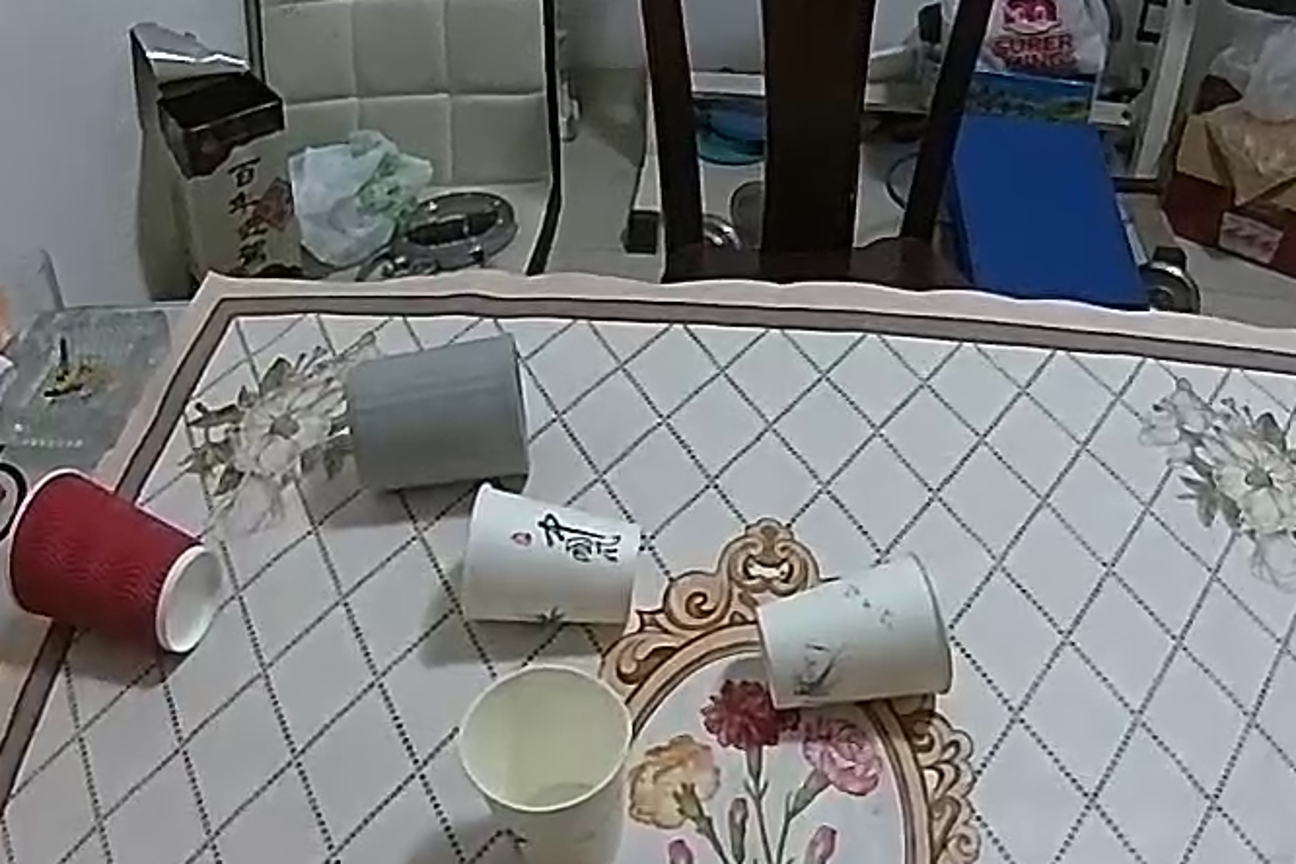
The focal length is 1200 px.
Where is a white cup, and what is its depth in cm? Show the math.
Location: (855, 631)
Edge pixels: (759, 637), (949, 633)
Apparent span = sqrt((949 - 759)**2 + (637 - 633)**2) = 190 px
Real span ~ 9.5 cm
Distance = focal length * real span / apparent span = 1200 * 9.5 / 190 = 60.0 cm
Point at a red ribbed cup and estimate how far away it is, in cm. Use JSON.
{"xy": [111, 565], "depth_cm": 58.0}
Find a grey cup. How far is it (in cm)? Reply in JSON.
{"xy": [440, 413], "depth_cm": 67.2}
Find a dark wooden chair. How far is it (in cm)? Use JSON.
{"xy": [796, 26], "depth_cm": 131.8}
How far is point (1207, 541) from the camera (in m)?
0.73
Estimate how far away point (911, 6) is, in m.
2.27
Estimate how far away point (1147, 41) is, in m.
2.26
